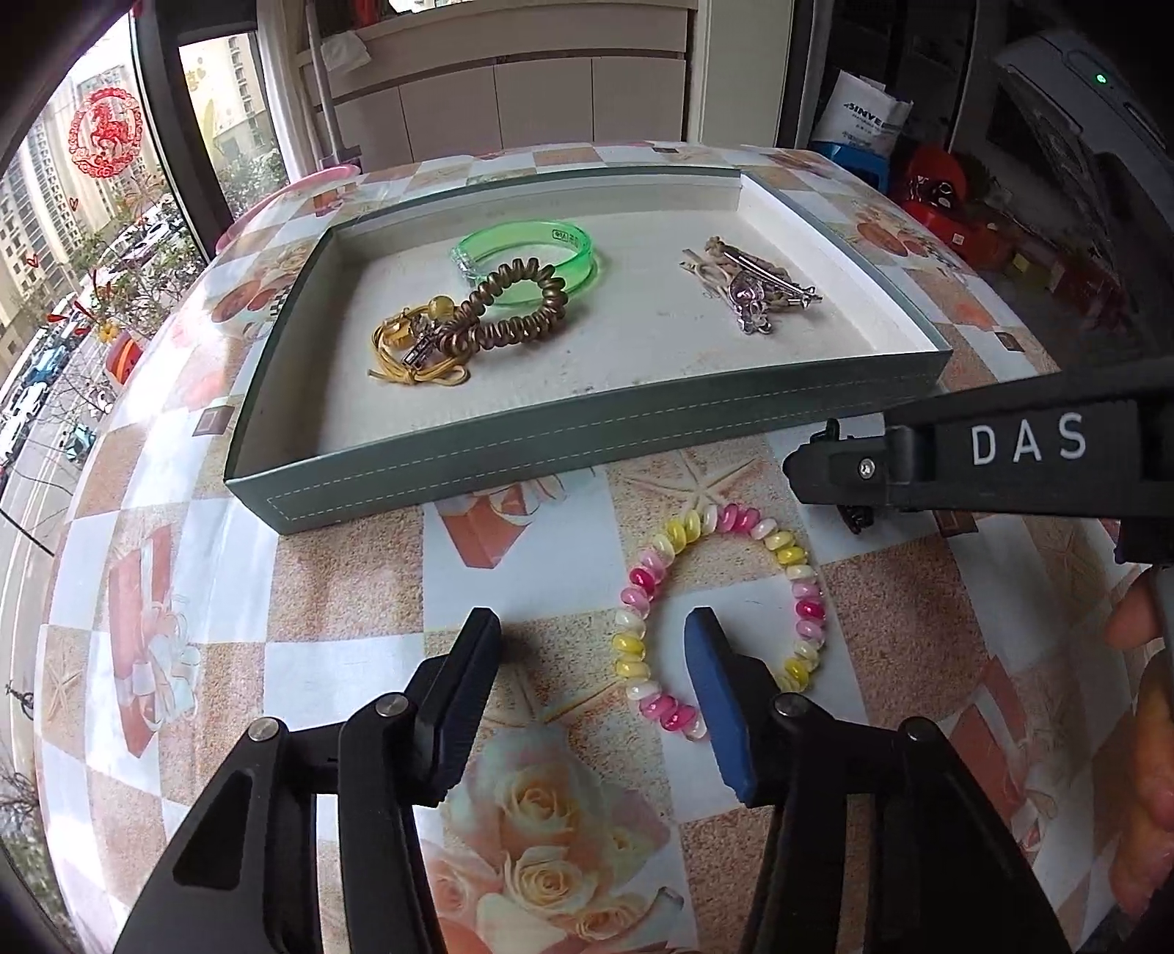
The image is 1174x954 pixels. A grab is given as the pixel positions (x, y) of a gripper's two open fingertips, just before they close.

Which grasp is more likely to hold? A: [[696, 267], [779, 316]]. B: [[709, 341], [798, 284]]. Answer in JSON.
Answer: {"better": "B", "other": "finger_hits_object"}

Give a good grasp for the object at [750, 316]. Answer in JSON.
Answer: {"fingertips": [[667, 259], [810, 338]]}

